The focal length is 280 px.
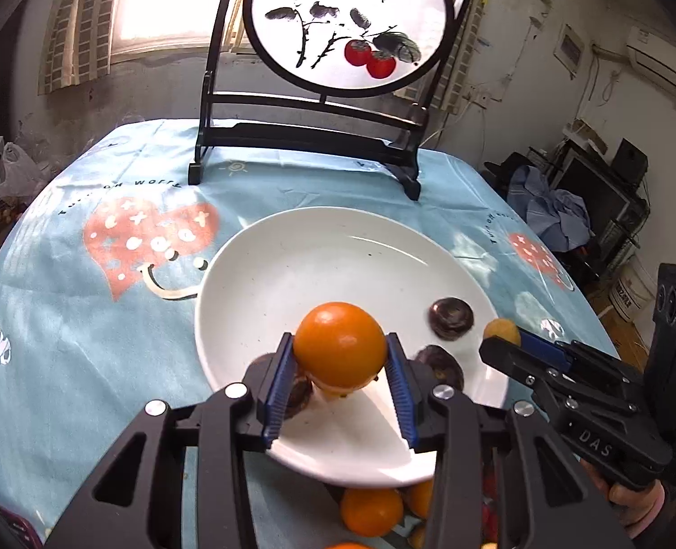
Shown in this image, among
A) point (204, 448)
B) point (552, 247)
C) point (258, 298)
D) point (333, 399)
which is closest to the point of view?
point (204, 448)

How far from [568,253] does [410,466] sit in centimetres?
104.5

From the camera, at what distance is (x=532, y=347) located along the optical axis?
141 millimetres

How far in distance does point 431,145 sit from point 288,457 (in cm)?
121.7

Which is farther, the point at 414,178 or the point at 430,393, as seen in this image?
the point at 414,178

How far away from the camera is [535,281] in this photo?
344mm

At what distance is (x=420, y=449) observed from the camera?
0.066 meters

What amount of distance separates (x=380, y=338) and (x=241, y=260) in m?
0.149

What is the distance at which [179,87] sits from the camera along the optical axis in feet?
2.276

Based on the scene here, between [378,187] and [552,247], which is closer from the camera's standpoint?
[378,187]

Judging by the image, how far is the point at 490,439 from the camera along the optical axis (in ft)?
0.207

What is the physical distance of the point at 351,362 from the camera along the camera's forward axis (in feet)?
0.329

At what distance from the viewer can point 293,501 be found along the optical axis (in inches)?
4.90

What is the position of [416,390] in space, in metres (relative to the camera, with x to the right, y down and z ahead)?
(0.025, 0.038, 0.081)

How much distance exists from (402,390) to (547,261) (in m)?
0.486

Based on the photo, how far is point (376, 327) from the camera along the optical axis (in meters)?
0.113

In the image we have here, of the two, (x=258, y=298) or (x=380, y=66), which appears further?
(x=380, y=66)

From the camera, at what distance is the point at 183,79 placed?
2.221 feet

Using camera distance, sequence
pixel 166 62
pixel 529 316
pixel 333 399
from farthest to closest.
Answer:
1. pixel 166 62
2. pixel 529 316
3. pixel 333 399

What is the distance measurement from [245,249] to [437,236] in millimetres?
270

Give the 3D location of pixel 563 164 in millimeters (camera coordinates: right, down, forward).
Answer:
(1268, -608, 1073)

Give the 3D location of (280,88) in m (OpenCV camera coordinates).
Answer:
(-0.205, -0.663, 0.810)

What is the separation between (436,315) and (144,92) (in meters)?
1.130
